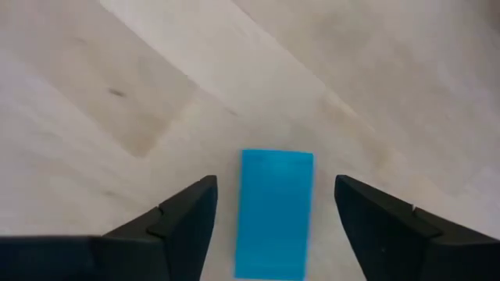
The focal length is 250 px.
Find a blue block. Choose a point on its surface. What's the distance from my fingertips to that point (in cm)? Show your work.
Where the fingertips would meet: at (275, 185), depth ≈ 10.9 cm
Blue block: at (276, 171), depth ≈ 13.5 cm
Ahead = object depth − fingertip depth = 13.5 − 10.9 = 2.6 cm
Right of the fingertips ≈ 0.3 cm
Down from the fingertips ≈ -0.3 cm
Distance = √(ahead² + right² + down²) = √(2.6² + 0.3² + (-0.3)²) = 2.6 cm
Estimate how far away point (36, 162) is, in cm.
12.6
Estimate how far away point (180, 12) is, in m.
0.133
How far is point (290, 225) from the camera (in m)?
0.137
